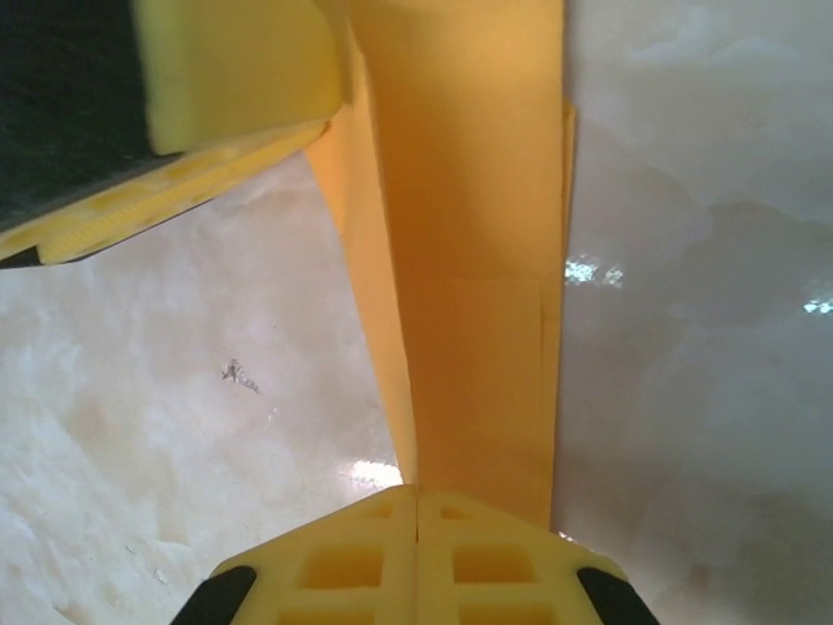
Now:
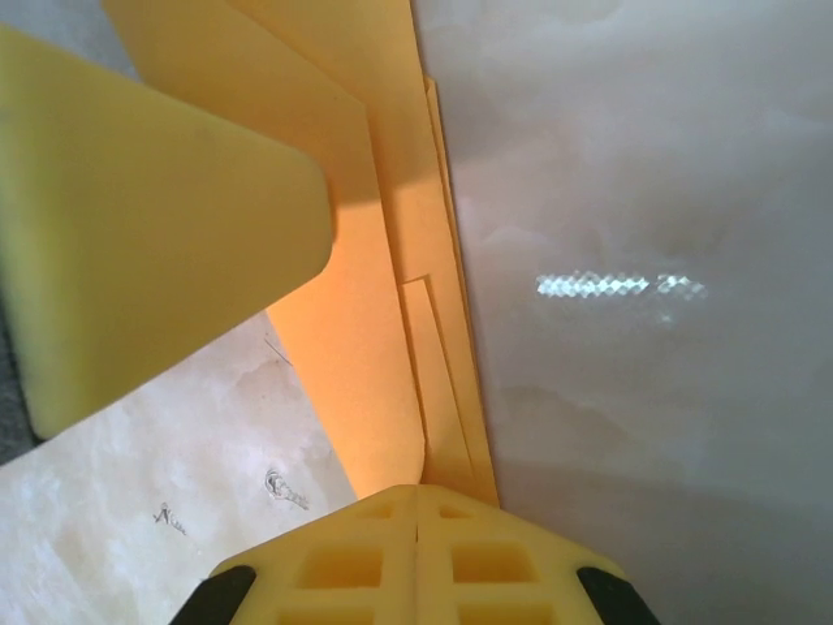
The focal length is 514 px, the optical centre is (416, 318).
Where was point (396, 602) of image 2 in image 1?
on the gripper
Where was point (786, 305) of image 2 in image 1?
out of view
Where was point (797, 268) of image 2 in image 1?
out of view
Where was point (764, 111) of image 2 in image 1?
out of view
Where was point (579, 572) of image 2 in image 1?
on the gripper
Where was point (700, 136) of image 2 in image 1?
out of view
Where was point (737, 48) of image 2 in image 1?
out of view
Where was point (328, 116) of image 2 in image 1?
out of view
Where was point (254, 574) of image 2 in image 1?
on the gripper
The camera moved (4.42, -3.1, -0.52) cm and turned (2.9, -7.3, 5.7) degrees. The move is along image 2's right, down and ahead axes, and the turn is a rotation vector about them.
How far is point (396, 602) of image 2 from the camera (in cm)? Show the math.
Same point in image 1: it moves with the camera, so can't triangulate
Depth ~ 5.6 cm
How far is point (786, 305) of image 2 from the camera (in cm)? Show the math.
Same point in image 1: out of view, so can't triangulate
Depth ~ 6.1 cm
